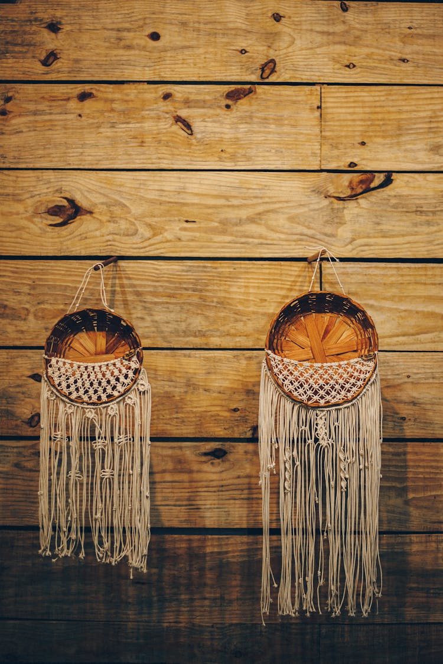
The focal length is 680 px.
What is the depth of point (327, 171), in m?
1.498
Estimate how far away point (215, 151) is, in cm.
149.3
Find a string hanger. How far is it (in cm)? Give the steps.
Position in the image: (86, 280)
Opposite edges: (69, 312), (114, 256)
Span in pixels = √((114 - 69)² + (312 - 256)²) = 72 px
Real span ≈ 15.7 cm
Distance = focal length × real span / span in pixels = 680 × 15.7 / 72 = 148.3 cm
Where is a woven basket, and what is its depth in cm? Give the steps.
Position in the image: (321, 348)
Opposite edges: (316, 405), (326, 290)
Span in pixels = √((326 - 316)² + (405 - 290)²) = 115 px
Real span ≈ 23.4 cm
Distance = focal length × real span / span in pixels = 680 × 23.4 / 115 = 138.4 cm
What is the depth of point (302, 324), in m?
1.421
